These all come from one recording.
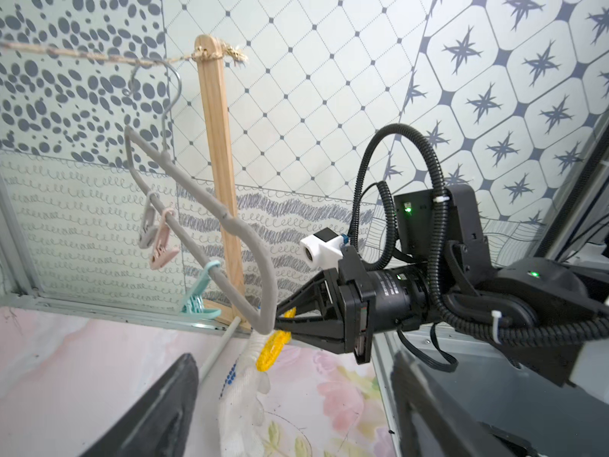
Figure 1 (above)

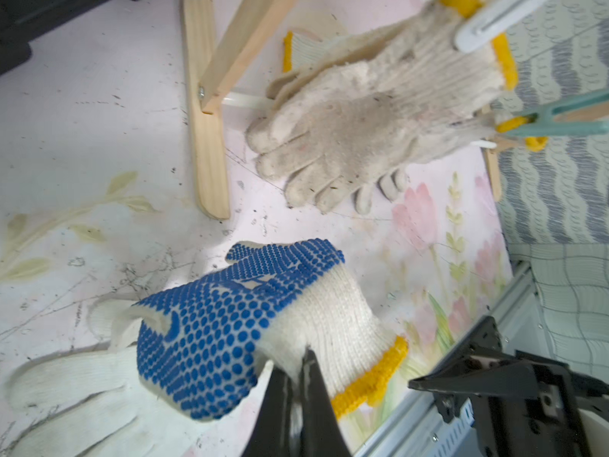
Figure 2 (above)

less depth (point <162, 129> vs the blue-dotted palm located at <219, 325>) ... blue-dotted palm located at <219, 325>
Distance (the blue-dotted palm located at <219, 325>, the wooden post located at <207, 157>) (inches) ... 8
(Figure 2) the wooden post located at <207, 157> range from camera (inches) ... 10
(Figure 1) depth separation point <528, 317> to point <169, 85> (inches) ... 8
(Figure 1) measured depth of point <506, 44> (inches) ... 14
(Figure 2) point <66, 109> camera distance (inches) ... 8
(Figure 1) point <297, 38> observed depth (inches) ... 14
